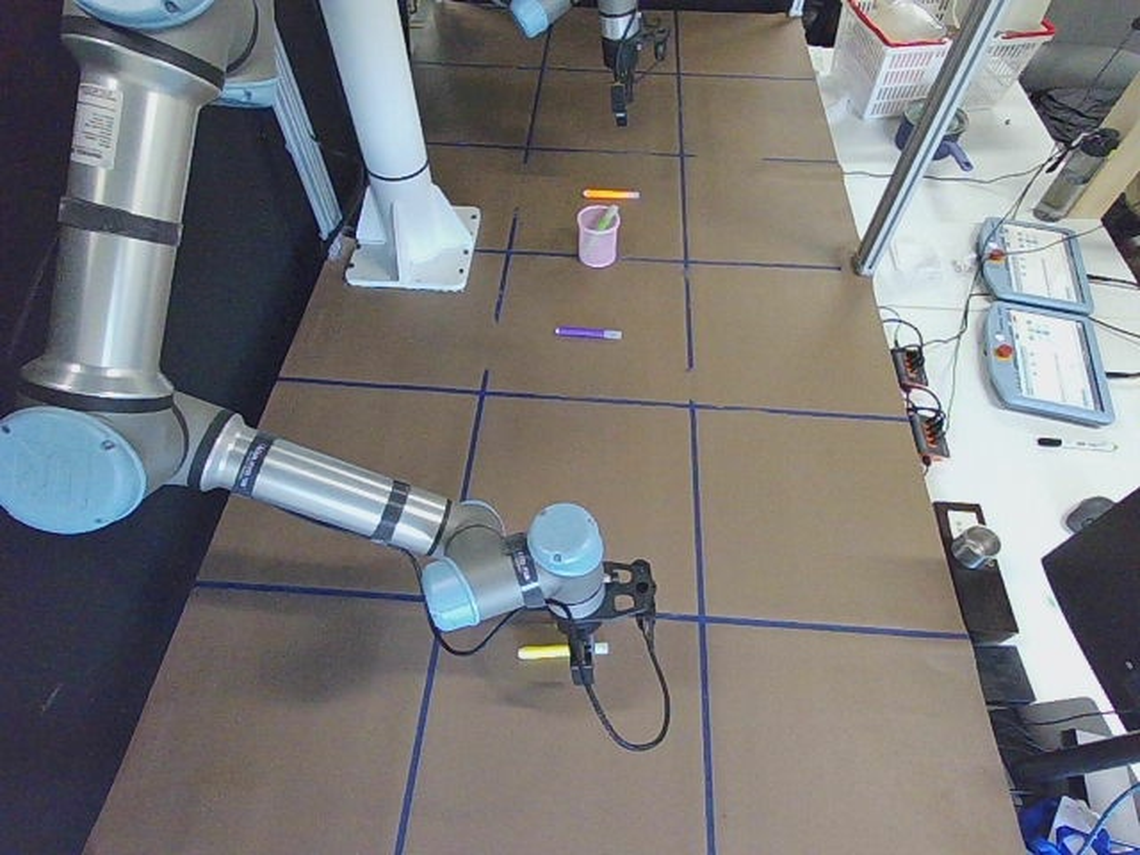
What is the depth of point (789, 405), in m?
1.24
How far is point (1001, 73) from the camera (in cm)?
191.7
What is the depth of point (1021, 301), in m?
1.51
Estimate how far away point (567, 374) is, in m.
1.28
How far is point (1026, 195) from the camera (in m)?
1.76
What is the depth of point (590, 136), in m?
1.75
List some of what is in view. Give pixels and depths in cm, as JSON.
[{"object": "orange highlighter pen", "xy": [590, 193], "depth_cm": 159.9}, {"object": "black monitor", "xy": [1092, 574], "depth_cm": 91.5}, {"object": "steel cup", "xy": [973, 545], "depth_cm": 108.3}, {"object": "black computer mouse", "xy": [1083, 512], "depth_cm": 119.9}, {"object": "red white plastic basket", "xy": [895, 57], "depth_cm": 180.5}, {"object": "white tissue paper", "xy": [905, 253], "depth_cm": 162.5}]
